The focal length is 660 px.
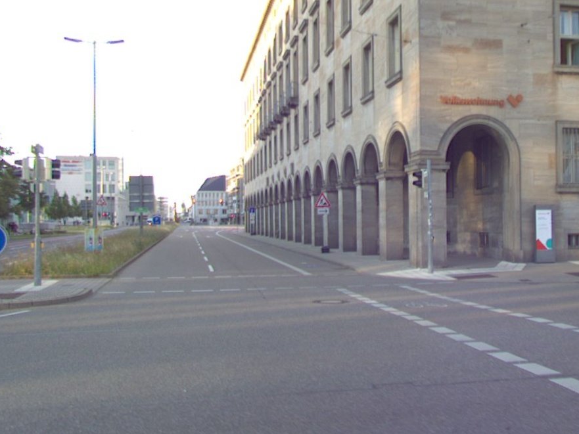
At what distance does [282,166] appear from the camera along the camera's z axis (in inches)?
2062

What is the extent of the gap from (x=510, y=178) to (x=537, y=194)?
3.58ft

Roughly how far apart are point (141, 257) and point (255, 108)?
44.7 m

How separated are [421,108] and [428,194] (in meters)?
3.05

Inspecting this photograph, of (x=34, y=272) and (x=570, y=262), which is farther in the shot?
(x=570, y=262)

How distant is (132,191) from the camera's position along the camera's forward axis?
5524 centimetres

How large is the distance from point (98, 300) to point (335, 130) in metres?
21.3

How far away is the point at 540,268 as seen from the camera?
2092cm

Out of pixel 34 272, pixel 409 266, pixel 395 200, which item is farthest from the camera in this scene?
pixel 395 200

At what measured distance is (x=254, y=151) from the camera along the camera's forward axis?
7399 centimetres

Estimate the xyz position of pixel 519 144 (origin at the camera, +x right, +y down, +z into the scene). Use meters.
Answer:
(7.86, -2.42, 21.85)

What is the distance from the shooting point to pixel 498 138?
2214 cm

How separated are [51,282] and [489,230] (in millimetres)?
15033

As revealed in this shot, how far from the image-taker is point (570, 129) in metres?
22.1

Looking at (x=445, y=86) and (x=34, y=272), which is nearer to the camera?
(x=34, y=272)

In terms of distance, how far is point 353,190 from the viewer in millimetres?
32239

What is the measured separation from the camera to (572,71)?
22133 mm

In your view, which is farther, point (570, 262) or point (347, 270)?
point (347, 270)

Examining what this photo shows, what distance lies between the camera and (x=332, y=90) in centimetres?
3521

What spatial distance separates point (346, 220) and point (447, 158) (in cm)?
1137

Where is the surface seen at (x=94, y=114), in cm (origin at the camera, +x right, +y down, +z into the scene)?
(-779, -404, 2707)

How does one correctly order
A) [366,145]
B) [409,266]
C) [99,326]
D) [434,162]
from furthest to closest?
1. [366,145]
2. [409,266]
3. [434,162]
4. [99,326]

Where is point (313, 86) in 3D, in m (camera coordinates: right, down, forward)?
(1.54, -7.60, 39.36)
